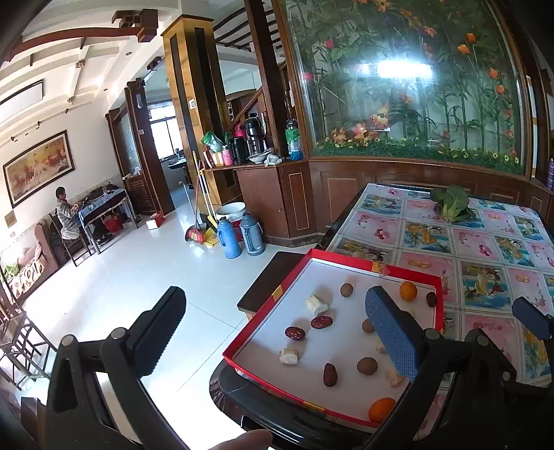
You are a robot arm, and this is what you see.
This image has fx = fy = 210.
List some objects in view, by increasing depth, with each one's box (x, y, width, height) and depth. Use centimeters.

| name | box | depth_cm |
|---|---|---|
| beige chunk | [385, 370, 21, 17] | 17.1 |
| brown round nut | [357, 357, 21, 18] | 19.6 |
| brown round nut | [323, 363, 15, 24] | 20.0 |
| red shallow box | [223, 249, 220, 179] | 21.3 |
| beige chunk | [279, 349, 20, 16] | 22.8 |
| brown round nut | [362, 319, 13, 14] | 24.5 |
| brown round nut | [426, 291, 11, 16] | 25.9 |
| brown round nut | [285, 326, 20, 15] | 26.1 |
| brown round nut | [311, 316, 22, 13] | 26.9 |
| orange fruit | [399, 281, 18, 20] | 27.5 |
| beige chunk | [306, 295, 22, 20] | 29.1 |
| brown round nut | [340, 283, 14, 14] | 31.3 |
| blue thermos | [240, 212, 25, 44] | 171.7 |
| blue thermos | [217, 217, 25, 42] | 173.1 |
| white bucket | [216, 202, 31, 20] | 193.9 |

